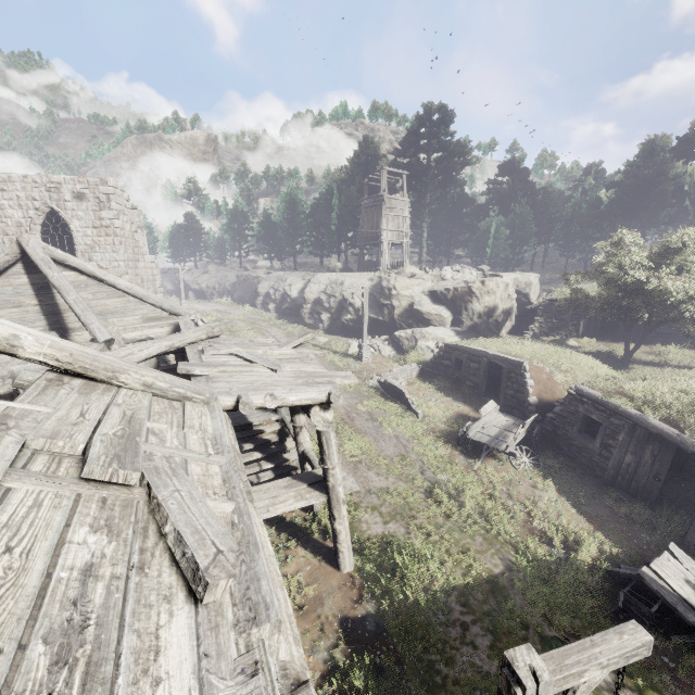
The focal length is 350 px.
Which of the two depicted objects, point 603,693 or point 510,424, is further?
point 510,424

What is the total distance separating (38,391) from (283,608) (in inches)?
153

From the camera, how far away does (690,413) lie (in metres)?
10.7

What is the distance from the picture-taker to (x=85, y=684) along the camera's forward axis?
1.79 metres

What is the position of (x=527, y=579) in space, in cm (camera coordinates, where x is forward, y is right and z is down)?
(855, 442, 571)

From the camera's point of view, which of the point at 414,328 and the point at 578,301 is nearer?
the point at 578,301

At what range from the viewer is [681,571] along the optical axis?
8.19 m

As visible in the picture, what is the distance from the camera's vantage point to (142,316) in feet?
43.6

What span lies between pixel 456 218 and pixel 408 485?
124 ft

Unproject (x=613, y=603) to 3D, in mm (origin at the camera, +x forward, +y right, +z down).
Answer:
(8125, 6208, 5979)

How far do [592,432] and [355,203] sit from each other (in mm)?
34682

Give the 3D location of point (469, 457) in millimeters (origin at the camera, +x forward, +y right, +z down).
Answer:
(13367, 4699, 4240)

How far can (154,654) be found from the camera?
2061 millimetres

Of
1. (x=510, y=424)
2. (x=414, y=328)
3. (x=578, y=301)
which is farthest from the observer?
(x=414, y=328)

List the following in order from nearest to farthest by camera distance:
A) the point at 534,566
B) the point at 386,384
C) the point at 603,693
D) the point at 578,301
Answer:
the point at 603,693 < the point at 534,566 < the point at 386,384 < the point at 578,301

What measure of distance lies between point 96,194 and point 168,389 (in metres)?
17.9

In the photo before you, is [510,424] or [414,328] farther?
[414,328]

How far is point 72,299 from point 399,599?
12.2 meters

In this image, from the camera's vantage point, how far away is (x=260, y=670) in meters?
2.17

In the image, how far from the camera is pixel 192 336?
9547mm

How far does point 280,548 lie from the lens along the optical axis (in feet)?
30.1

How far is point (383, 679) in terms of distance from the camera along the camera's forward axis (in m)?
6.42

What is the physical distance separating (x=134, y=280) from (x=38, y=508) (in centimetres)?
2068
